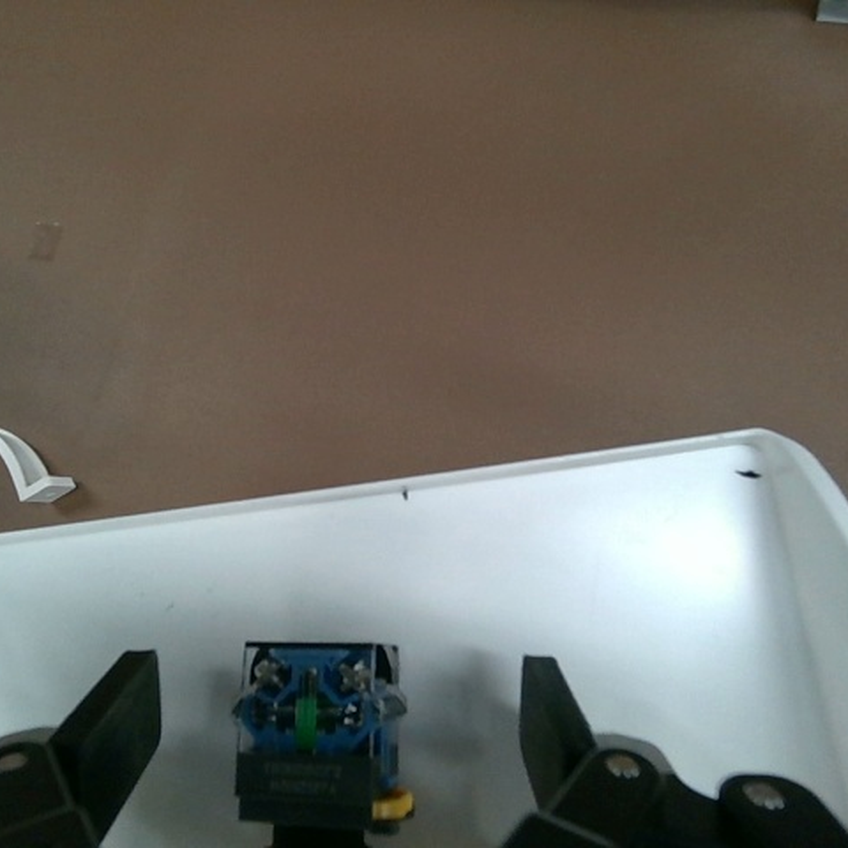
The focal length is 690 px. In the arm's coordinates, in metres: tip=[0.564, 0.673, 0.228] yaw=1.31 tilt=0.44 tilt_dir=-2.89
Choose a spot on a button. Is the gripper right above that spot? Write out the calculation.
Button: at (318, 732)
Spot straight below the gripper: (346, 675)
Offset right in the picture ≈ -0.005 m
Offset up in the picture ≈ -0.012 m
Picture right, in the arm's axes = (cos(yaw), sin(yaw)) = (cos(1.31), sin(1.31)) = (0.258, 0.966)
Picture up, in the arm's axes = (-sin(yaw), cos(yaw)) = (-0.966, 0.258)
Move = offset right × picture right + offset up × picture up = -0.005 × (0.258, 0.966) + (-0.012) × (-0.966, 0.258) = (0.010, -0.008) m
New position = tip + move = (0.564, 0.673) + (0.010, -0.008) = (0.574, 0.665) m
Length of the move = √(0.010² + (-0.008)²) = 0.013 m
Lined up (within 0.02 m)? 0.013 < 0.02, so yes
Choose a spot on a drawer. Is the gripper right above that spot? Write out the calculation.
Drawer: at (811, 530)
Spot straight below the gripper: (346, 675)
Offset right in the picture ≈ 0.112 m
Offset up in the picture ≈ 0.031 m
Picture right, in the arm's axes = (cos(yaw), sin(yaw)) = (cos(1.31), sin(1.31)) = (0.258, 0.966)
Picture up, in the arm's axes = (-sin(yaw), cos(yaw)) = (-0.966, 0.258)
Move = offset right × picture right + offset up × picture up = 0.112 × (0.258, 0.966) + 0.031 × (-0.966, 0.258) = (-0.001, 0.116) m
New position = tip + move = (0.564, 0.673) + (-0.001, 0.116) = (0.563, 0.789) m
Length of the move = √((-0.001)² + 0.116²) = 0.116 m
Lined up (within 0.02 m)? 0.116 ≥ 0.02, so no
